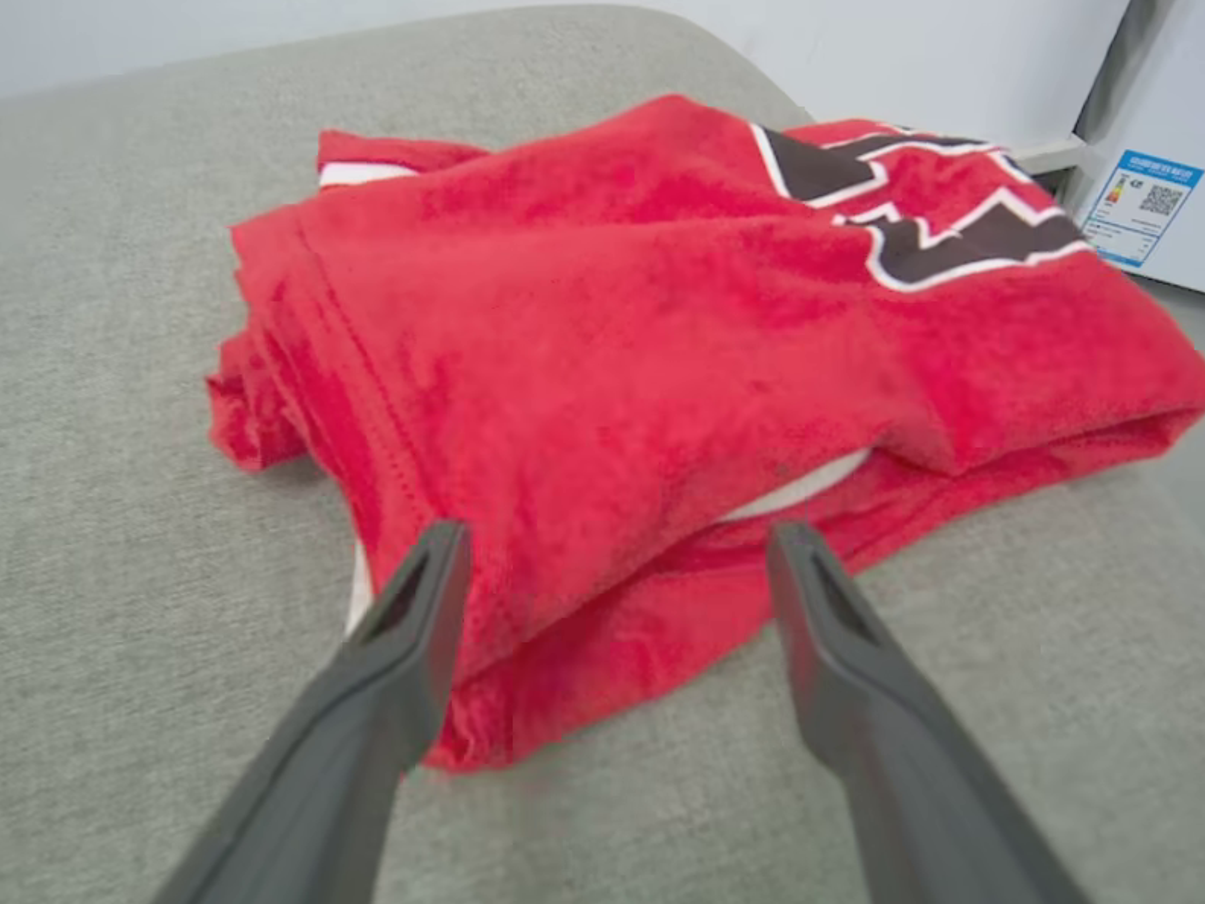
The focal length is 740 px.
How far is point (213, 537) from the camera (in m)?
0.166
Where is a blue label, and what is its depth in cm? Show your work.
Position in the image: (1135, 203)
Edge pixels: (1106, 181), (1170, 224)
Apparent span = sqrt((1170 - 1106)^2 + (224 - 181)^2) = 77 px
Physical span: about 7.6 cm
Distance = focal length * physical span / apparent span = 740 * 7.6 / 77 = 73.0 cm
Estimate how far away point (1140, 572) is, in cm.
17.5
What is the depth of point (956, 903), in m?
0.060
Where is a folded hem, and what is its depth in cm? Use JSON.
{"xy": [580, 676], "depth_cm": 14.4}
